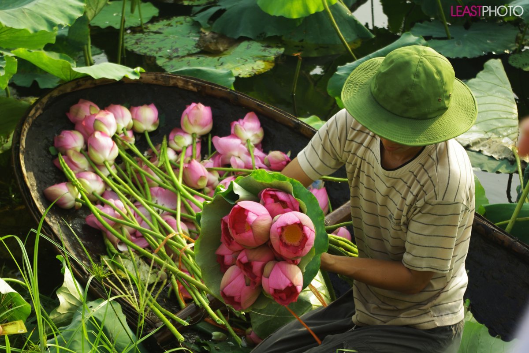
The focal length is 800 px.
- Estimate the large green lotus leaf seen at <251, 193>'s real width, not how big it looks in the image. Report lengths in m.
- Close to 0.31 m.
- Can the hand, opened 0.1 m, get around the green bucket hat?
- no
- Please, the length of the hat brim? Report lengths in m.
- close to 0.32 m
